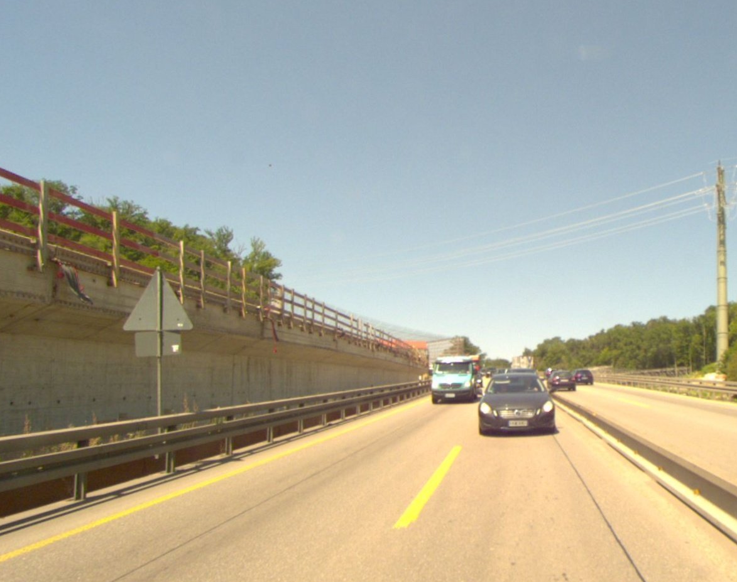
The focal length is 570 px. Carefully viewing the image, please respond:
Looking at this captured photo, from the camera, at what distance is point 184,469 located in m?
11.9

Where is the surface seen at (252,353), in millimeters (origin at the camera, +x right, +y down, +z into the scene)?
(-4089, 2544, 23625)

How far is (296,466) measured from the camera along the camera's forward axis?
10.8m

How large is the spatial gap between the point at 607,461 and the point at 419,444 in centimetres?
486

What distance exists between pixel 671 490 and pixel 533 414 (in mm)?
6576

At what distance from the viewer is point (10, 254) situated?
12.5m

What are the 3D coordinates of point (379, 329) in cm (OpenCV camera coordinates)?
(120, 292, 4231)

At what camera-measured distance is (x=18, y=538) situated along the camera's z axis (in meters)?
7.08

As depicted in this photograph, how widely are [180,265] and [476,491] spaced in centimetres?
1229

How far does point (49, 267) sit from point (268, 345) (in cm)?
1110

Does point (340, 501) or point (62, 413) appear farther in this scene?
point (62, 413)

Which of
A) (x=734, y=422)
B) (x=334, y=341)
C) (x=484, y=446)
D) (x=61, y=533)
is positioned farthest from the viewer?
(x=334, y=341)

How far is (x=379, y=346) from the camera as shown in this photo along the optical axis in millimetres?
42050

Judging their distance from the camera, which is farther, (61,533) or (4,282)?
(4,282)

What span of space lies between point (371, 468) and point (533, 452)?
312cm

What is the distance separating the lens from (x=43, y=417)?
46.9ft

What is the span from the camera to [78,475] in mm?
8009

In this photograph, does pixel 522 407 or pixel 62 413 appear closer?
pixel 522 407

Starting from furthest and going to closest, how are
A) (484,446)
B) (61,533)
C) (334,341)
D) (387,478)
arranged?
(334,341), (484,446), (387,478), (61,533)

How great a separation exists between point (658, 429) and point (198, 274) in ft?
44.8

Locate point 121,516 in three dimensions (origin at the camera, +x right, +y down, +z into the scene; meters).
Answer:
(-2.94, 2.86, 7.79)

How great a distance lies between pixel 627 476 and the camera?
7.70 m

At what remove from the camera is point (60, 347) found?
14.9 m
